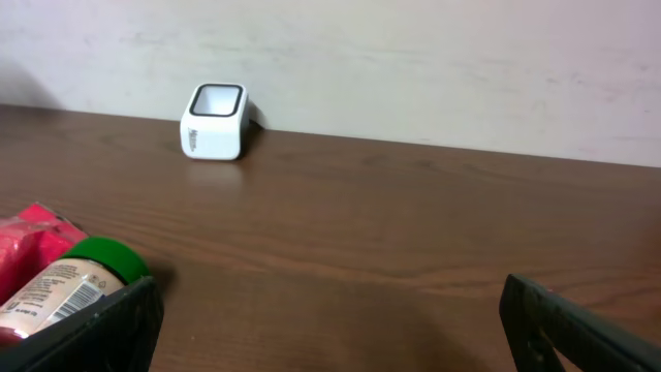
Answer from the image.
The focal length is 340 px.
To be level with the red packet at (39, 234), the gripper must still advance 6.6 in.
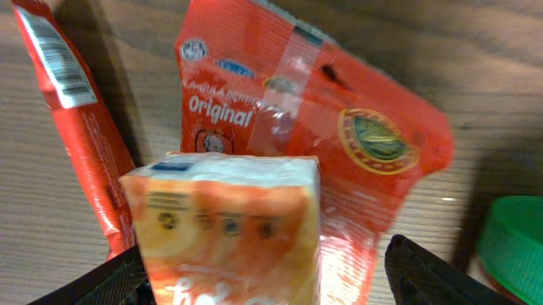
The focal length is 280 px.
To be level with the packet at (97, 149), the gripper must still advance 1.0 in.
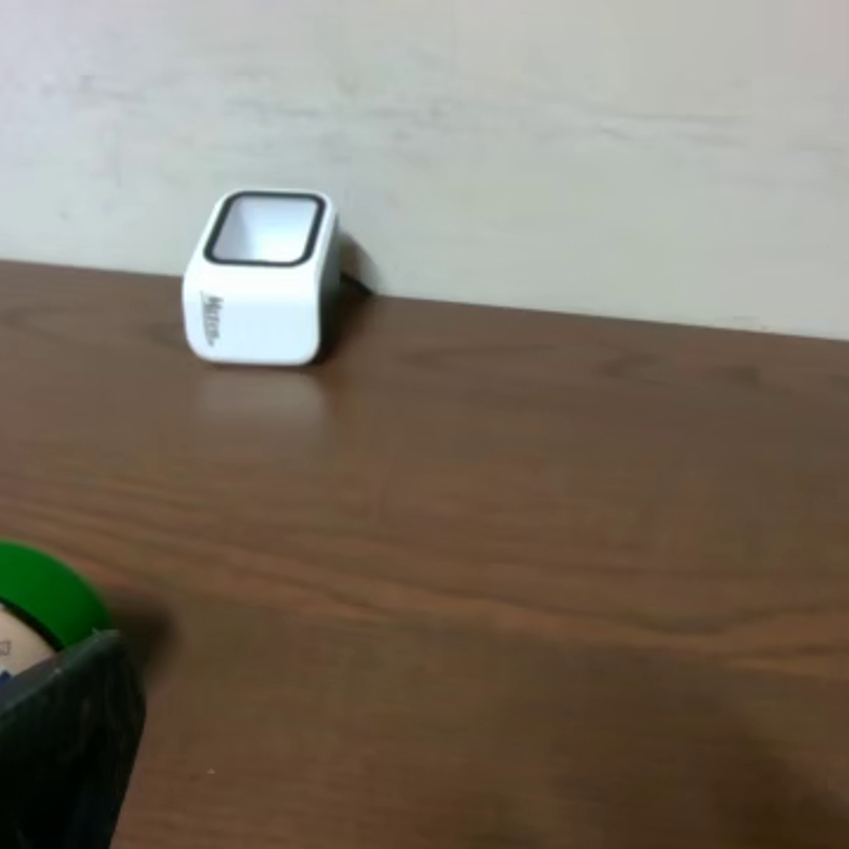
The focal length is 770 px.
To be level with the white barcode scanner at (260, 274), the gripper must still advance 15.9 in.
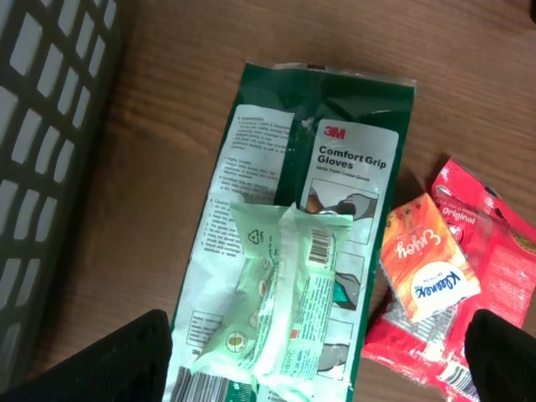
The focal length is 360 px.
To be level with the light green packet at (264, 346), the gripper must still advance 3.4 in.
